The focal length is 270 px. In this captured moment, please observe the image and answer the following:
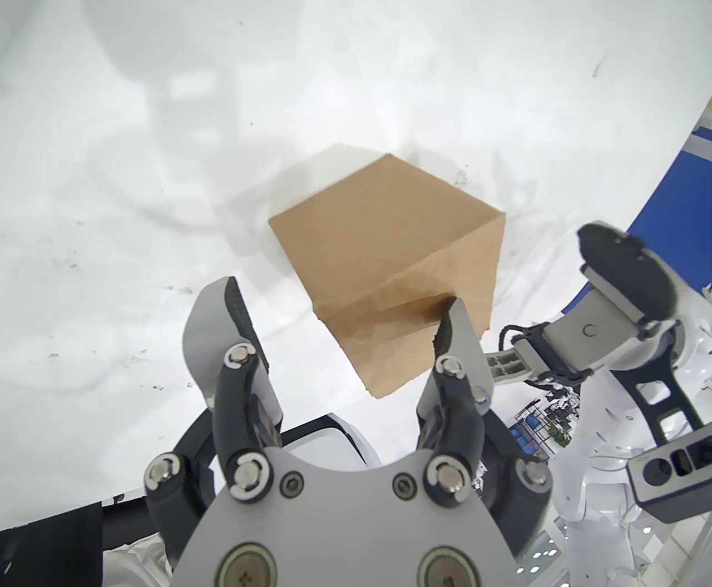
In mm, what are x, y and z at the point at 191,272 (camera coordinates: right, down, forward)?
(-86, -16, 146)

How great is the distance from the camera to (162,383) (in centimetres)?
19.0

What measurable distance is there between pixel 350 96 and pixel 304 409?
0.293 metres

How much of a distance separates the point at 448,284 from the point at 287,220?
0.086 metres

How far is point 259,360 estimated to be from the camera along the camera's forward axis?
0.277ft

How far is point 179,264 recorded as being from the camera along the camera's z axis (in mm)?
140

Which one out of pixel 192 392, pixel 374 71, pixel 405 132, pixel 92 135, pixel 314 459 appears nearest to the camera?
pixel 92 135

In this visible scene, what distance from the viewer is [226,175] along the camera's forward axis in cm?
12.3

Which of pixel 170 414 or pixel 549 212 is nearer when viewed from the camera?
pixel 170 414

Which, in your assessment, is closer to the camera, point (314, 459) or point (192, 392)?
point (192, 392)

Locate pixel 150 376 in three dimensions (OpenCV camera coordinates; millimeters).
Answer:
(-137, 53, 180)

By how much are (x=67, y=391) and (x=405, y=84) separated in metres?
0.269

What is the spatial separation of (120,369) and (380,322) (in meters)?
0.173

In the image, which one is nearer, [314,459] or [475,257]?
[475,257]

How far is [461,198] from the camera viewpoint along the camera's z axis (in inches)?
4.43

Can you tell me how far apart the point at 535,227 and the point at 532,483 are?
0.273m

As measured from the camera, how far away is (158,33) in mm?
83

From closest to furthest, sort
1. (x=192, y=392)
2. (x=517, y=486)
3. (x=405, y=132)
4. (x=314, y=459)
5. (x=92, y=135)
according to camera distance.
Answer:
(x=517, y=486) < (x=92, y=135) < (x=405, y=132) < (x=192, y=392) < (x=314, y=459)

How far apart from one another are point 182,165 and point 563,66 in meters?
0.236

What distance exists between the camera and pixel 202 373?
0.084 m

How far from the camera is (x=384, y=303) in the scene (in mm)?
108

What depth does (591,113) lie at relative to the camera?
193mm

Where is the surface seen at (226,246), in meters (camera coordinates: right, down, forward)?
(-0.066, -0.030, 0.145)
